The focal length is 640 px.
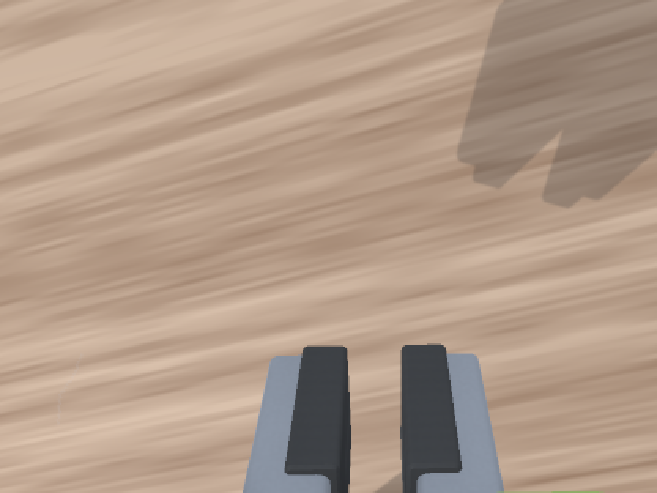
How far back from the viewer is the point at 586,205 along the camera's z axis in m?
0.136

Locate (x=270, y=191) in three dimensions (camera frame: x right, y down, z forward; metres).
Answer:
(-0.014, -0.013, 0.153)

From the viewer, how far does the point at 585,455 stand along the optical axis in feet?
0.473

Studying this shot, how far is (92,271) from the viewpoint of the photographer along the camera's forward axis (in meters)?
0.168

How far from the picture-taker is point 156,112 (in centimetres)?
15.7

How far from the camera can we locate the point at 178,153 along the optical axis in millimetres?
158

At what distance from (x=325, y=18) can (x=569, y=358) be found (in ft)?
0.312

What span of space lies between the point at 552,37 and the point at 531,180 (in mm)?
31

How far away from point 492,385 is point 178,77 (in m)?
0.103

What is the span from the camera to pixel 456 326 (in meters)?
0.147

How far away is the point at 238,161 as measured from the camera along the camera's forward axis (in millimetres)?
154

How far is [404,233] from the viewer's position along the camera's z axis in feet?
0.482

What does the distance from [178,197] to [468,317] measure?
0.075 meters

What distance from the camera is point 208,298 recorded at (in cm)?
16.1

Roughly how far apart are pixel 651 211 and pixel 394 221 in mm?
56

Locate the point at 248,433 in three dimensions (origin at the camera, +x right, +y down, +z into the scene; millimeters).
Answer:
(-20, 47, 164)

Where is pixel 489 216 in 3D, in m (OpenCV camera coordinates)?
(0.036, -0.007, 0.142)
